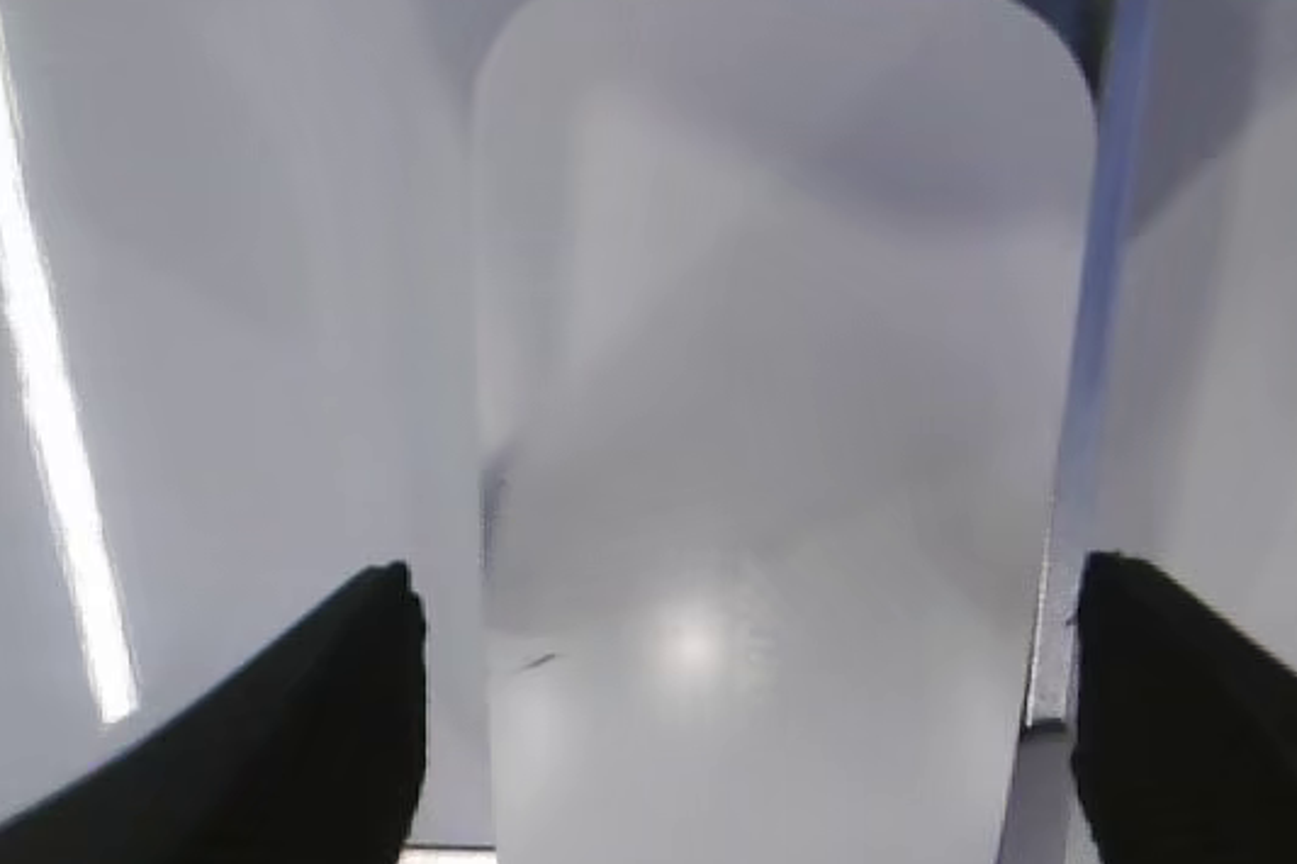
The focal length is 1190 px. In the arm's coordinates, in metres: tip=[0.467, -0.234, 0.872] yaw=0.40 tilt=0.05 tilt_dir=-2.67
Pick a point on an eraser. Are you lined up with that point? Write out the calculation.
Eraser: at (772, 480)
Where the gripper would land: (747, 573)
Gap right in the picture ≈ 0.002 m
Gap up in the picture ≈ 0.011 m
Picture right, in the arm's axes = (cos(yaw), sin(yaw)) = (cos(0.40), sin(0.40)) = (0.921, 0.389)
Picture up, in the arm's axes = (-sin(yaw), cos(yaw)) = (-0.389, 0.921)
Move = gap right × picture right + gap up × picture up = 0.002 × (0.921, 0.389) + 0.011 × (-0.389, 0.921) = (-0.002, 0.011) m
New position = tip + move = (0.467, -0.234) + (-0.002, 0.011) = (0.465, -0.223) m
Distance to move = √((-0.002)² + 0.011²) = 0.011 m
Lined up (within 0.02 m)? 0.011 < 0.02, so yes
